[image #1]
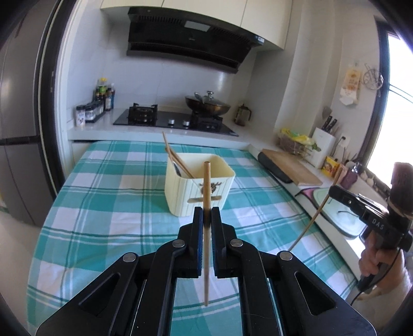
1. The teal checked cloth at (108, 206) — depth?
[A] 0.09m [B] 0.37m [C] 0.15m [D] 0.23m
B
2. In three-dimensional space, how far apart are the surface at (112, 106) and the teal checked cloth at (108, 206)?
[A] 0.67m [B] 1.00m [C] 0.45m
B
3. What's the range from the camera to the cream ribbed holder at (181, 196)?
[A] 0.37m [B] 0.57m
A
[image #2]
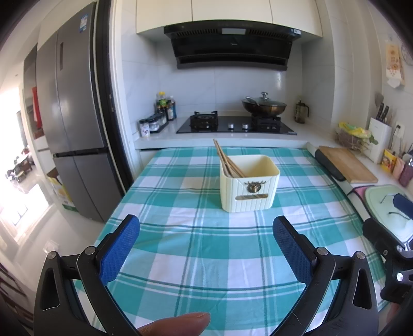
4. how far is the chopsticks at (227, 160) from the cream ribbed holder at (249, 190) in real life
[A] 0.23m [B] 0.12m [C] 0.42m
B
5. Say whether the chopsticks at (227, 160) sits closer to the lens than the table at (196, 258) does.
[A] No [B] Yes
A
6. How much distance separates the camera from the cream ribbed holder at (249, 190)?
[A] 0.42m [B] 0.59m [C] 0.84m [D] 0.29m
A
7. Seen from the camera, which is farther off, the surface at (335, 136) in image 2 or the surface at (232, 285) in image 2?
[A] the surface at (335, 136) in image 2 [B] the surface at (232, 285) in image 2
A
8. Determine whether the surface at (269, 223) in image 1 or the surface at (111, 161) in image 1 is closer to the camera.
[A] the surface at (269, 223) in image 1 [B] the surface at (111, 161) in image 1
A
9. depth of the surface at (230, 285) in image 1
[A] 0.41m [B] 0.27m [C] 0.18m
B
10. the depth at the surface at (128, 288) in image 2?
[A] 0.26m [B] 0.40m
A
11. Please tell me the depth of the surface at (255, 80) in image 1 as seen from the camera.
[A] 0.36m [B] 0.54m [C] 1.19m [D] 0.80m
C
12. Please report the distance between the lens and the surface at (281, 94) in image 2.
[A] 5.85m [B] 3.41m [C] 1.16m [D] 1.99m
C
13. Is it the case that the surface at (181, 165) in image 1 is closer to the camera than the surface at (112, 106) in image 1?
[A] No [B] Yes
B
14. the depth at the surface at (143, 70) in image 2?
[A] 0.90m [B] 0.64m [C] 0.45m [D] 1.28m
A
